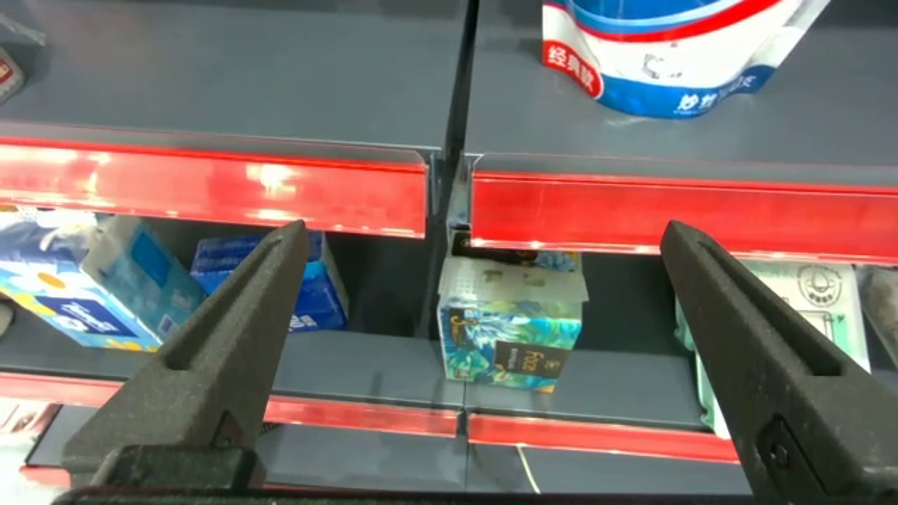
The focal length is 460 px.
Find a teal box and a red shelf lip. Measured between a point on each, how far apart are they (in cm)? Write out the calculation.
Teal box: pixel (512, 292), depth ≈ 40.8 cm
Red shelf lip: pixel (497, 429), depth ≈ 55.9 cm
Difference in the image plane ≈ 18.2 cm
Depth difference = 55.9 − 40.8 = 15.1 cm
Total distance = √(difference in the image plane² + depth difference²) = √(18.2² + 15.1²) = 23.6 cm
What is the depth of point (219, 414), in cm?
7.6
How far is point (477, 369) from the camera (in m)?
0.52
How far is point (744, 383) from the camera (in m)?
0.09
